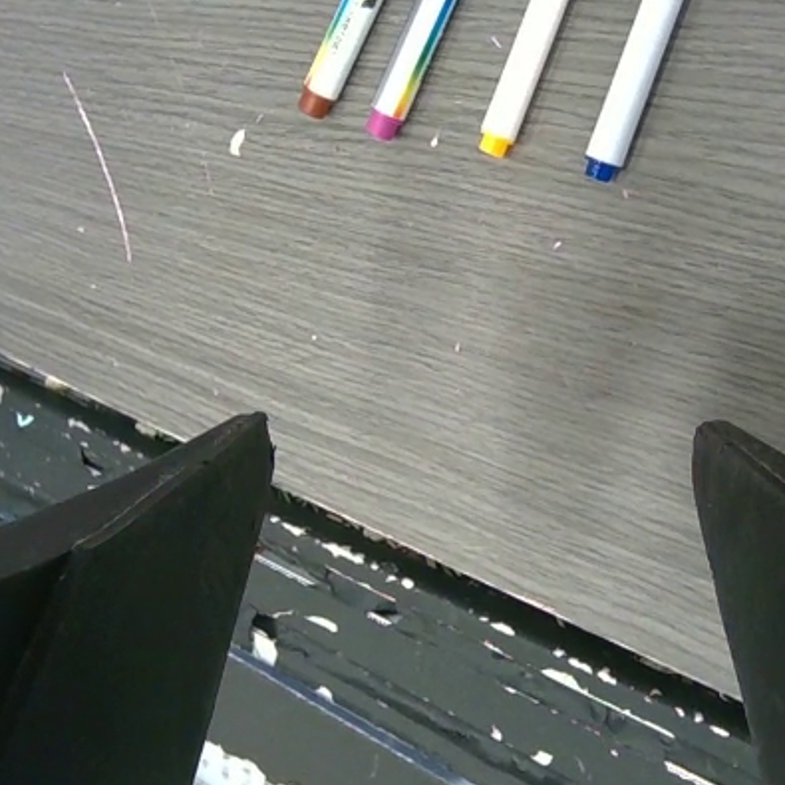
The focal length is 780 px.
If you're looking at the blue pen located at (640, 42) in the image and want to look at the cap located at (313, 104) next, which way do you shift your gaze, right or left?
left
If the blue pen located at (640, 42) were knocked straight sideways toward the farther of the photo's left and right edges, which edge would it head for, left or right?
left
